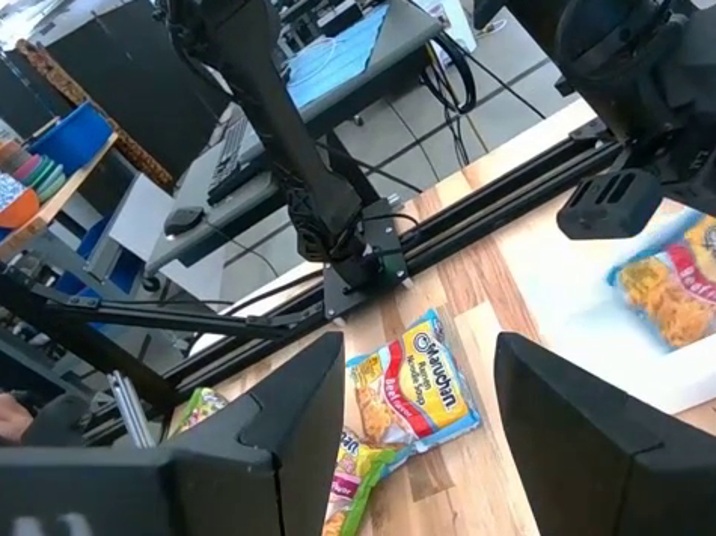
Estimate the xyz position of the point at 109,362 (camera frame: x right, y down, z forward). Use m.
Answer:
(-0.342, 0.130, 0.680)

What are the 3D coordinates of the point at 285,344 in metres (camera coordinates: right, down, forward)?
(-0.102, 0.108, 0.694)

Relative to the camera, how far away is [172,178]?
12.431ft

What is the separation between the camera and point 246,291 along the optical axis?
8.334 ft

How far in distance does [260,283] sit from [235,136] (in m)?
1.276

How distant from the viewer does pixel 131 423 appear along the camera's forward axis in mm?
671

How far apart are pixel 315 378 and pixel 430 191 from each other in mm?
703

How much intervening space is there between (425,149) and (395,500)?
2.252 metres

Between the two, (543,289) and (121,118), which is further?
(121,118)

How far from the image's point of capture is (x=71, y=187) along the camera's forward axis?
2263 millimetres

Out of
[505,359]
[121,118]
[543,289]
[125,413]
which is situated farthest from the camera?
[121,118]

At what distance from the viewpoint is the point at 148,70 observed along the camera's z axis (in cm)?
364.6

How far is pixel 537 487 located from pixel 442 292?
0.512 metres

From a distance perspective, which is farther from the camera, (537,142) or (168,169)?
(168,169)

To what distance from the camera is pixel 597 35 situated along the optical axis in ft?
0.840

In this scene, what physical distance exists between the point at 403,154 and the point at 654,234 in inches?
89.93

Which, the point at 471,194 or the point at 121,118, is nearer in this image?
the point at 471,194

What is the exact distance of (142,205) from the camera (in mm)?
2789

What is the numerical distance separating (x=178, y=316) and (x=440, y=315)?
351 mm

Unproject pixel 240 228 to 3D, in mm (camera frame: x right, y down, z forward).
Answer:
(-248, -85, 1043)

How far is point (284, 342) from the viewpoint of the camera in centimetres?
69.4

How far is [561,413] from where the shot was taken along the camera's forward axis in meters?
0.074

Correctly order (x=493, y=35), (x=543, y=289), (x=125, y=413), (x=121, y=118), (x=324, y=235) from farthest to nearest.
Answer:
(x=121, y=118) → (x=493, y=35) → (x=125, y=413) → (x=324, y=235) → (x=543, y=289)
